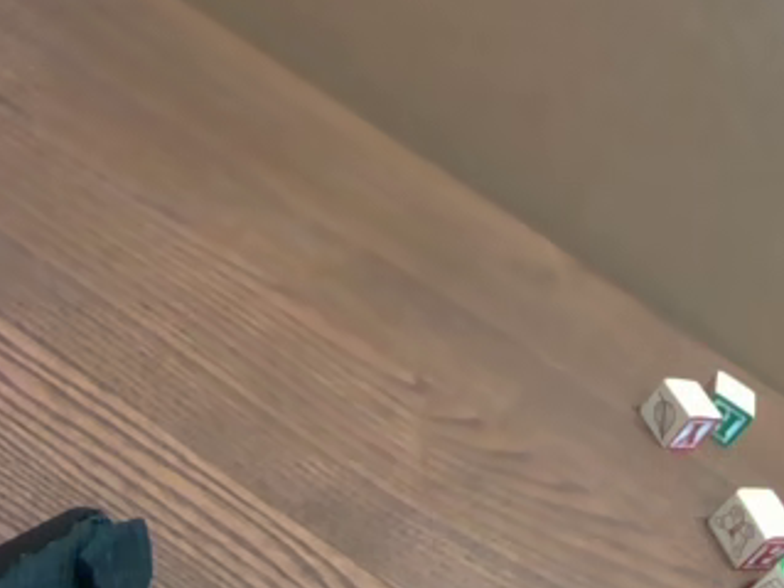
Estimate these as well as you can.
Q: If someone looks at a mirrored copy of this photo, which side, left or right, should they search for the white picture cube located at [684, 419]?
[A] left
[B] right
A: [A]
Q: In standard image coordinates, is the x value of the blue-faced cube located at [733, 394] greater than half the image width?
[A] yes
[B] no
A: [A]
